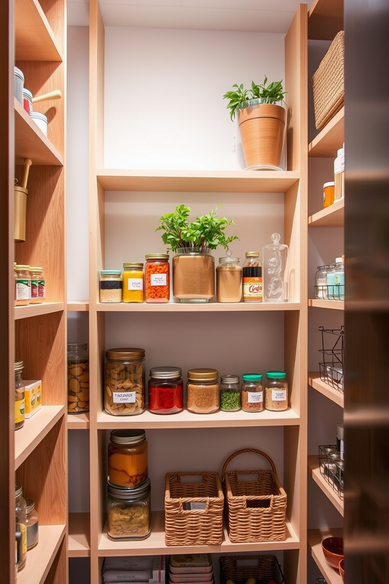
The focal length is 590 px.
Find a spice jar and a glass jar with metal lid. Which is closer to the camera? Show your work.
Spice jar: pixel (21, 522), depth ≈ 125.2 cm
Glass jar with metal lid: pixel (125, 381), depth ≈ 147.8 cm
Depths: 125.2 < 147.8
Closer to the camera: spice jar
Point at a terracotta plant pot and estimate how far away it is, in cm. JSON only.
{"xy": [262, 133], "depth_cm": 148.7}
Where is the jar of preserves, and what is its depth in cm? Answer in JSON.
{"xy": [78, 378], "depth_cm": 148.9}
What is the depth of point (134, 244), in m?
1.629
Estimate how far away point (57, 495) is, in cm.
138.1
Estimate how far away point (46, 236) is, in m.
1.389
